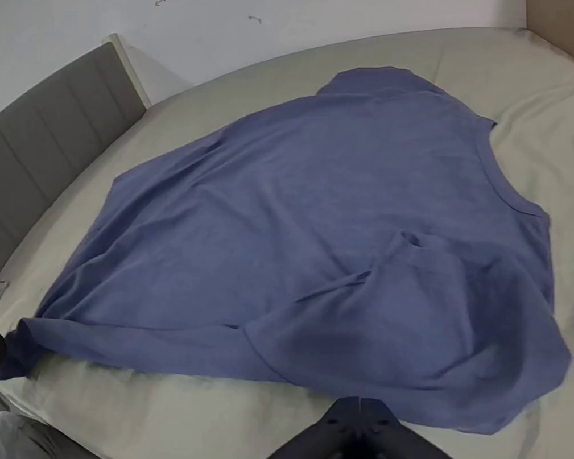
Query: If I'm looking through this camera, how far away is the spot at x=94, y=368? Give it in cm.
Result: 30.0
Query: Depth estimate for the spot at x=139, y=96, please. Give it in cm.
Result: 126.0
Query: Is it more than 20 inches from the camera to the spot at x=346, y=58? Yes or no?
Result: Yes.
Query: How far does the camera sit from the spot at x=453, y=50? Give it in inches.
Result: 25.1
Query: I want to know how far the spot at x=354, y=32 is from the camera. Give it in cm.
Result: 97.5
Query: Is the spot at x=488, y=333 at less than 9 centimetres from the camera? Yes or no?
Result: No.
